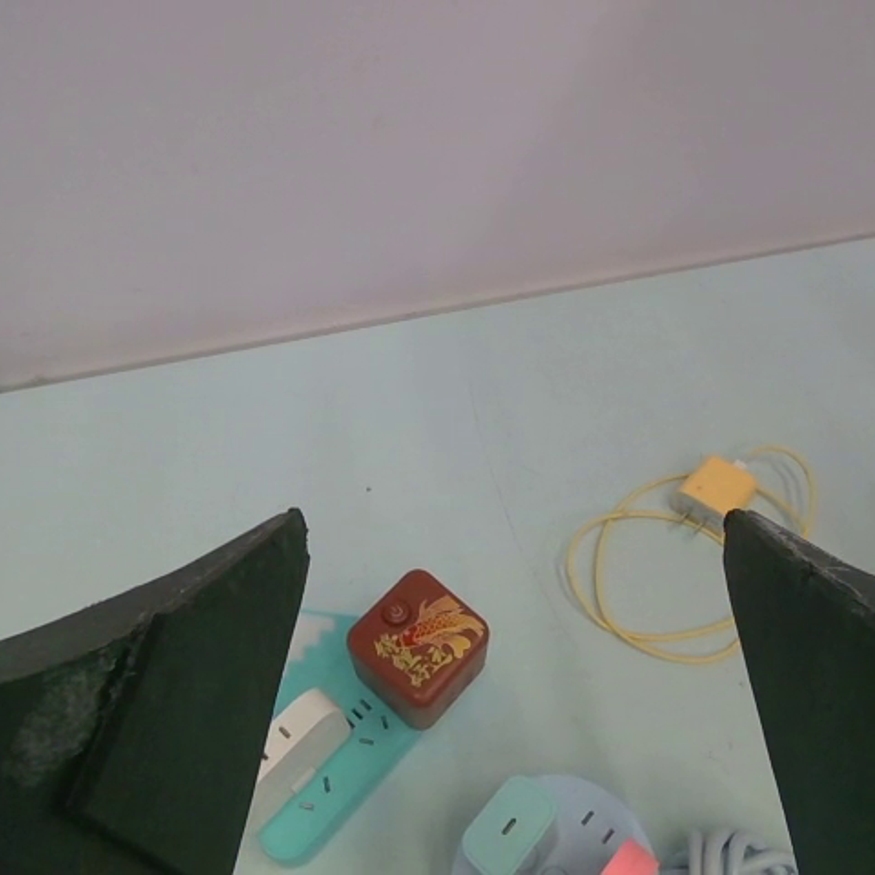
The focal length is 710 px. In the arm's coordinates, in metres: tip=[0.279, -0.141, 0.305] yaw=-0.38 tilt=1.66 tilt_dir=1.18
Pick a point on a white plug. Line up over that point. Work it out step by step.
White plug: pixel (310, 728)
Where the gripper would land: (544, 841)
Offset right in the picture ~ -0.107 m
Offset up in the picture ~ 0.045 m
Picture right, in the arm's axes = (cos(yaw), sin(yaw)) = (cos(-0.38), sin(-0.38)) = (0.929, -0.371)
Picture up, in the arm's axes = (-sin(yaw), cos(yaw)) = (0.371, 0.929)
Move = offset right * picture right + offset up * picture up = -0.107 * (0.929, -0.371) + 0.045 * (0.371, 0.929) = (-0.083, 0.082) m
New position = tip + move = (0.279, -0.141) + (-0.083, 0.082) = (0.196, -0.059) m
Length of the move = sqrt((-0.083)**2 + 0.082**2) = 0.117 m
Lined up before moving (within 0.02 m)? 0.117 >= 0.02, so no
